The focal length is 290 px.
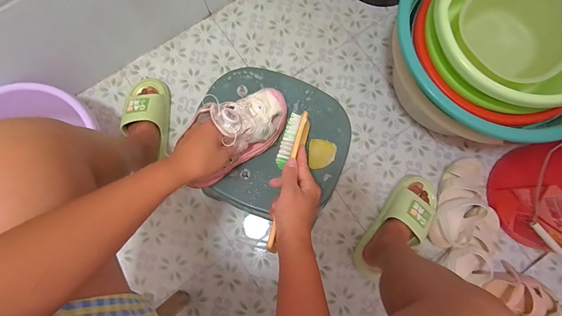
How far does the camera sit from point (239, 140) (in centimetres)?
42.4

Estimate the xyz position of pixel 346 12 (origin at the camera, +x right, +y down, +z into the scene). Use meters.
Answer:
(0.196, -0.434, 0.855)

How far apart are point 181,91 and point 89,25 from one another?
0.257 m

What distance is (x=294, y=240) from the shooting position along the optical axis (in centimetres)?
33.3

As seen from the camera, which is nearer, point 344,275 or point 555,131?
point 555,131

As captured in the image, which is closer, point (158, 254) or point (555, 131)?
point (555, 131)

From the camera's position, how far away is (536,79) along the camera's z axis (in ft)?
2.128

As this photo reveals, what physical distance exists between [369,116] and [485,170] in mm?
349

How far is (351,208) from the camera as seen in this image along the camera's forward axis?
744 mm

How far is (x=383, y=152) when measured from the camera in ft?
2.553

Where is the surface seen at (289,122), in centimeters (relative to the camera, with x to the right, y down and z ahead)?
(1.4, -5.5, 44.3)

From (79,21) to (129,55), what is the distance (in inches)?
6.92

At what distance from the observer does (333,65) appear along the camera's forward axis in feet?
2.712

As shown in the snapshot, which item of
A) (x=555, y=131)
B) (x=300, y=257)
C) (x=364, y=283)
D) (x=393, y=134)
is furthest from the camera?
(x=393, y=134)

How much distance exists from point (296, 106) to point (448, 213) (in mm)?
493

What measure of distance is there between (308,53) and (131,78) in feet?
1.691

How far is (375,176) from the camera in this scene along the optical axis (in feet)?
2.528

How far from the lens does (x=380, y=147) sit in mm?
782

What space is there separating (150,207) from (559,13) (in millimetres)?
860

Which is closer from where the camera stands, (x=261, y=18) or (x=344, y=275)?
(x=344, y=275)

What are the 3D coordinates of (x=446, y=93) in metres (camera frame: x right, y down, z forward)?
(0.357, -0.140, 0.617)

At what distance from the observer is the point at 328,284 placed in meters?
0.712

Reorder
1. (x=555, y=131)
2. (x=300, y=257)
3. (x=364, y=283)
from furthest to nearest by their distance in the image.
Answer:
(x=364, y=283)
(x=555, y=131)
(x=300, y=257)
